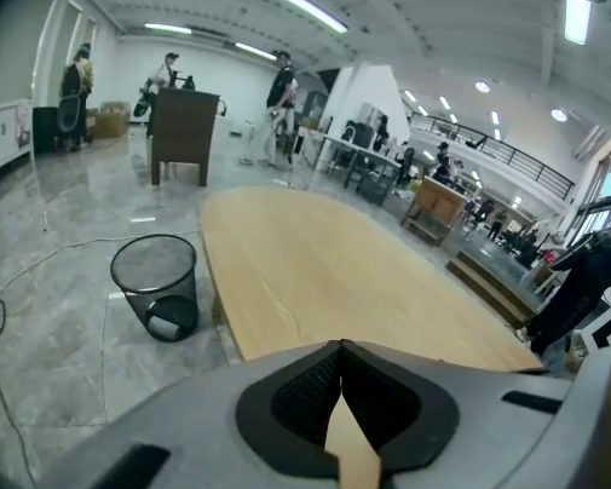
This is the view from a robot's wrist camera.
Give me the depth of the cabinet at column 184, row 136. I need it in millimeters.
roughly 1173 mm
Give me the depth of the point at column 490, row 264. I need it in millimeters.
roughly 1611 mm
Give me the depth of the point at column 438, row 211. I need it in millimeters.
roughly 1880 mm
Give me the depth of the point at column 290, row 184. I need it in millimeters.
roughly 2276 mm
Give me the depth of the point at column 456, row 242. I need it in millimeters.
roughly 1977 mm
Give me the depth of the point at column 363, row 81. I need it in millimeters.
roughly 3158 mm
